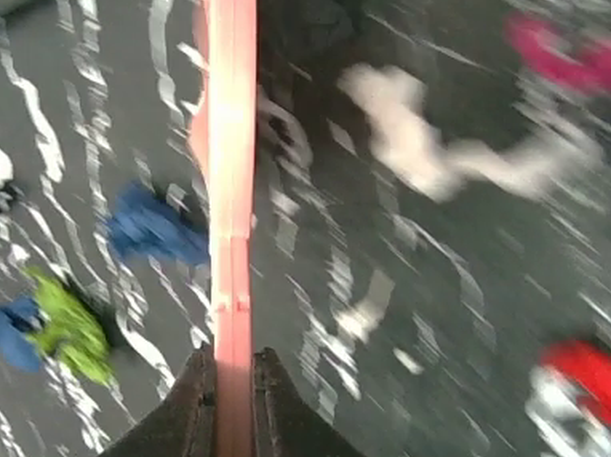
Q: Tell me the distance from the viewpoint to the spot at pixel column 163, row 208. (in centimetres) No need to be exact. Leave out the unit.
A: 28
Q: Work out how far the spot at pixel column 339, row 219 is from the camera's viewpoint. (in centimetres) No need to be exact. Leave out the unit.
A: 25
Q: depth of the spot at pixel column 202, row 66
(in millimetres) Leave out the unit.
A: 252
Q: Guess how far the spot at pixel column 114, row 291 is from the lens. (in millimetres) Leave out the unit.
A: 337
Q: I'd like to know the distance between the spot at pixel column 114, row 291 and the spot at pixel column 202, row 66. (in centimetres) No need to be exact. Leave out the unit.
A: 15
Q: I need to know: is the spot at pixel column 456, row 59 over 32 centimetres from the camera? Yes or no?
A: No.
